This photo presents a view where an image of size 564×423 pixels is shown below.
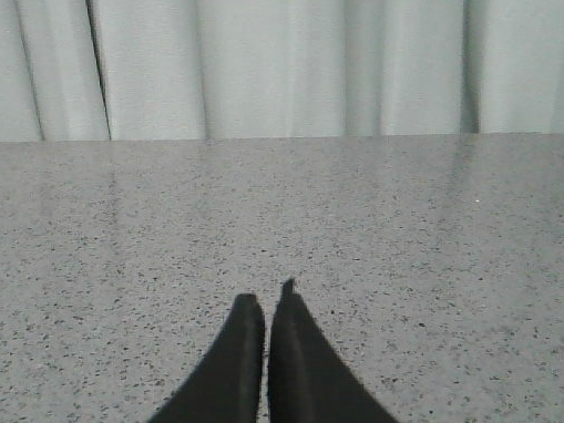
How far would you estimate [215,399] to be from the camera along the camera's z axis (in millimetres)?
76

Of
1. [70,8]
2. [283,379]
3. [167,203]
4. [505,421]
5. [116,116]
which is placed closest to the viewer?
[283,379]

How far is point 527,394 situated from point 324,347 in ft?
0.627

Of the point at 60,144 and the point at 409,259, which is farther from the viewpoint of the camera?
the point at 60,144

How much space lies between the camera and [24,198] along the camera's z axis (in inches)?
17.66

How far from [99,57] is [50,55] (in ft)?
0.161

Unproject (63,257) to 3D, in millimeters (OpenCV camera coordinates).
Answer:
(-142, 30, 355)

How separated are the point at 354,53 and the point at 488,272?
1.129 feet

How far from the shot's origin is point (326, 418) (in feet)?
0.237

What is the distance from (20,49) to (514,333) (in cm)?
52.8

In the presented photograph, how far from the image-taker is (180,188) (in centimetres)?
46.4

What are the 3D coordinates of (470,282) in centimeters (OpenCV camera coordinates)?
(11.1, 4.2, 32.9)

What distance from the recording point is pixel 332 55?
1.895 ft

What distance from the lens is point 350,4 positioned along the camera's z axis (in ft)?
1.914

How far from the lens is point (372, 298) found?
31.2 cm

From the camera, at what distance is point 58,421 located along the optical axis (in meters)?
0.229

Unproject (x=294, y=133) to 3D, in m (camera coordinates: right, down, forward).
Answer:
(0.014, -0.087, 0.607)

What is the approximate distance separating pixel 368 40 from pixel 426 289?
36.4 cm

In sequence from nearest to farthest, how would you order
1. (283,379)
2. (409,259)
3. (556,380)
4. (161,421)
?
1. (161,421)
2. (283,379)
3. (556,380)
4. (409,259)

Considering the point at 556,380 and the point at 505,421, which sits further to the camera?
the point at 556,380

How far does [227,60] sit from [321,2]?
0.123 m

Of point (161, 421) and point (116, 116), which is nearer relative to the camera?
point (161, 421)

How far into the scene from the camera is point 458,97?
2.049ft
